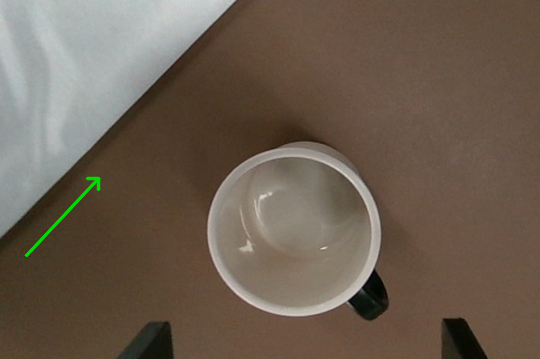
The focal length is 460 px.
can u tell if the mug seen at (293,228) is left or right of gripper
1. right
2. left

2

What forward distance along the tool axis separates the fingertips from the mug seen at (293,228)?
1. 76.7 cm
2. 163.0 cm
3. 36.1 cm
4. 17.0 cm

4

